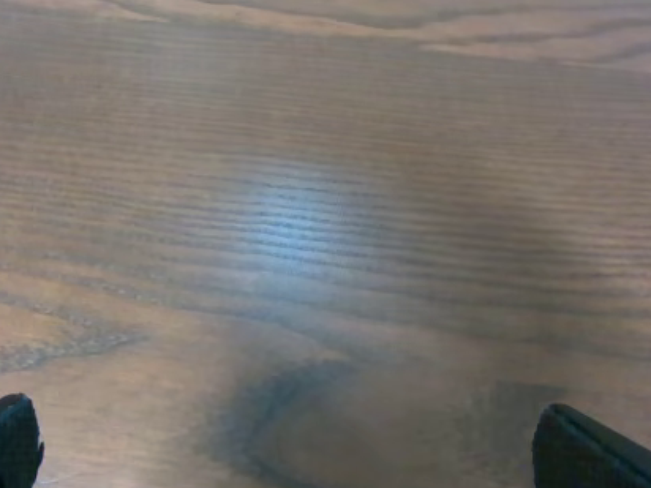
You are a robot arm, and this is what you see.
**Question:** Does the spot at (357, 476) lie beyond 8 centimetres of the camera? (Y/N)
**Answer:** Y

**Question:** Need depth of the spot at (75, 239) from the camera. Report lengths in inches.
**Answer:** about 8.0 inches

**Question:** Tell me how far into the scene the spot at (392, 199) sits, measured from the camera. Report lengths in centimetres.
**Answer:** about 23.1 centimetres

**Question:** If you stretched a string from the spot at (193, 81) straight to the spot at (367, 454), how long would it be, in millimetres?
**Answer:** about 192 millimetres

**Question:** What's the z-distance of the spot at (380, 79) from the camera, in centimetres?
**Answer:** about 26.9 centimetres

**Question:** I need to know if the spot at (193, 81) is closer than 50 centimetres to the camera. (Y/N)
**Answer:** Y

